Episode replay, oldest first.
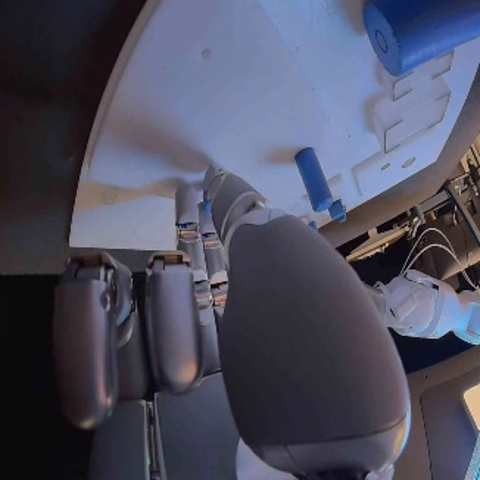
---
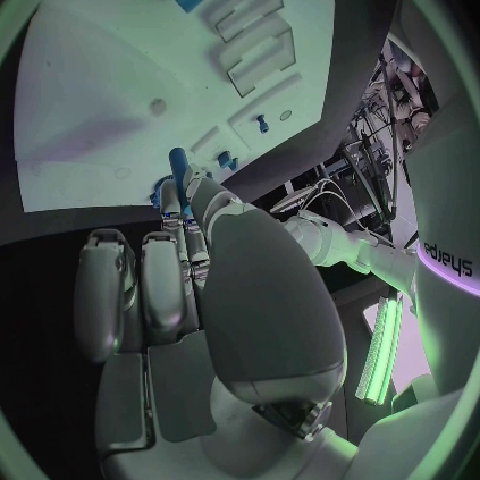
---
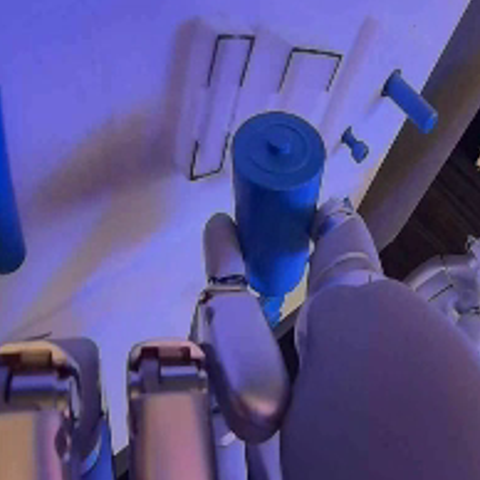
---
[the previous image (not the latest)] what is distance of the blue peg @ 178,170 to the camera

12.3 centimeters

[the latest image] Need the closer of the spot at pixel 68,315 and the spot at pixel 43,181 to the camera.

the spot at pixel 43,181

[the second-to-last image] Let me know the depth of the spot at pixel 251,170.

40.7 centimeters

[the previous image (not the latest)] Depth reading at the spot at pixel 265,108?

18.5 centimeters

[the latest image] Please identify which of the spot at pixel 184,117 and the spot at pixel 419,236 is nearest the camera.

the spot at pixel 184,117

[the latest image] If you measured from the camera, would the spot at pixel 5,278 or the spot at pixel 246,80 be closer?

the spot at pixel 5,278

